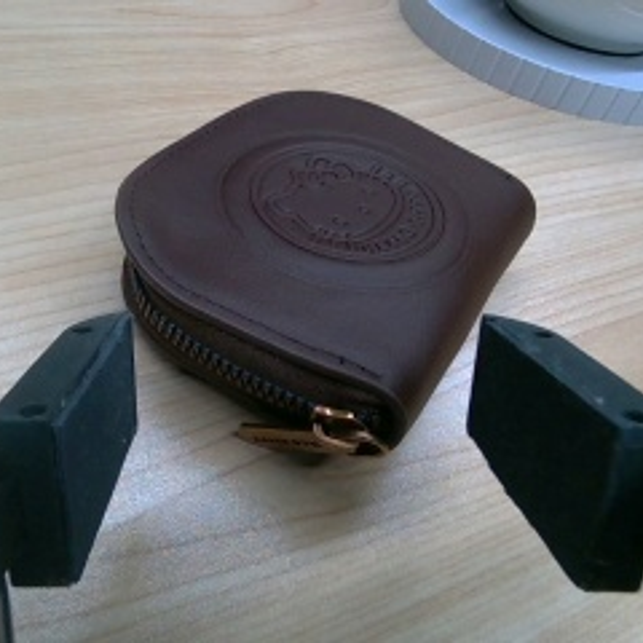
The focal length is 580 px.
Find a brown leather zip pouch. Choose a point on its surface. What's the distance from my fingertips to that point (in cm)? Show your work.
Where the fingertips would meet: pixel (298, 360), depth ≈ 11.4 cm
Brown leather zip pouch: pixel (325, 229), depth ≈ 13.5 cm
Ahead = object depth - fingertip depth = 13.5 - 11.4 = 2.1 cm
Right of the fingertips ≈ 0.8 cm
Down from the fingertips ≈ -2.9 cm
Straight-line distance = sqrt(ahead^2 + right^2 + down^2) = sqrt(2.1^2 + 0.8^2 + (-2.9)^2) = 3.7 cm
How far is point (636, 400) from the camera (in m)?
0.07
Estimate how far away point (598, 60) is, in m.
0.25
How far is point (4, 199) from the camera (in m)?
0.17
